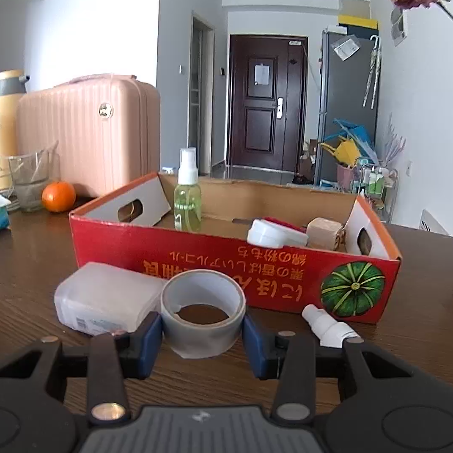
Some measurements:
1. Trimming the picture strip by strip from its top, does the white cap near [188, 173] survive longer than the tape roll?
No
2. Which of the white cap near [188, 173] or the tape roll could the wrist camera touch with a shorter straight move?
The tape roll
